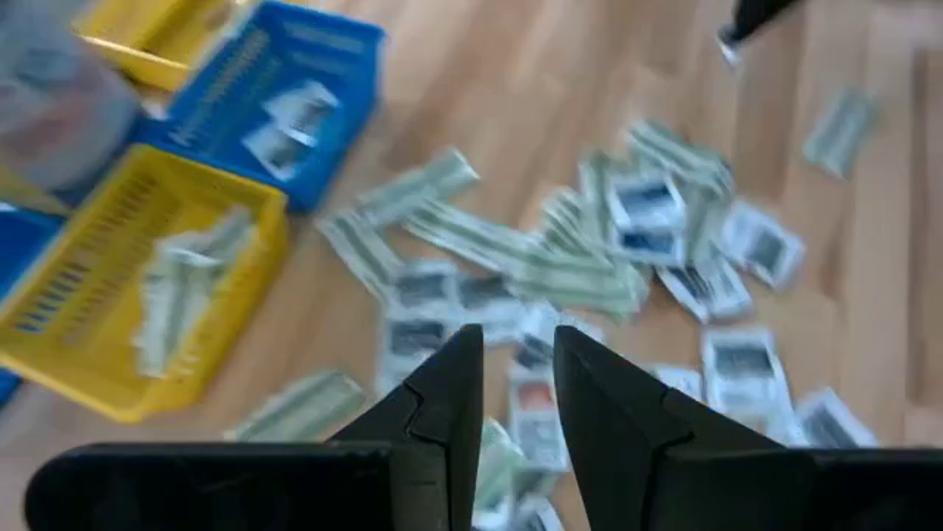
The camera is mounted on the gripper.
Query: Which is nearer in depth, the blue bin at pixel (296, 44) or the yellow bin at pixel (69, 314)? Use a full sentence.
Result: Checking the blue bin at pixel (296, 44) against the yellow bin at pixel (69, 314), the one with less depth is the yellow bin.
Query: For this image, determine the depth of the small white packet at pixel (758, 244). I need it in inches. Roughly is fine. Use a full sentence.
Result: Along the camera's viewing axis, the small white packet at pixel (758, 244) is 13 inches out.
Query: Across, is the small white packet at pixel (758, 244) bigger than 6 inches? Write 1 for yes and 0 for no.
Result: 0
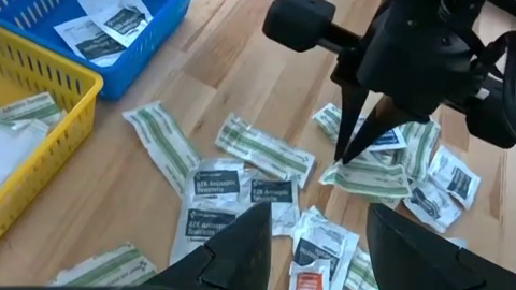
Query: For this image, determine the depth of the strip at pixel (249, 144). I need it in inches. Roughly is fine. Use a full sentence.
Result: Along the camera's viewing axis, the strip at pixel (249, 144) is 12 inches out.
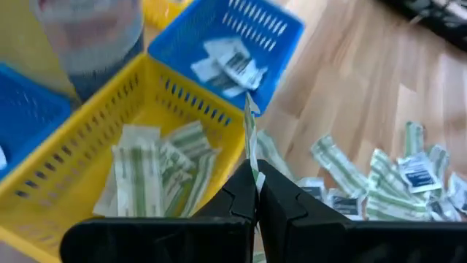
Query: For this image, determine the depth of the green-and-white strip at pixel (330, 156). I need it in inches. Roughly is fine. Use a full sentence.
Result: Along the camera's viewing axis, the green-and-white strip at pixel (330, 156) is 11 inches out.
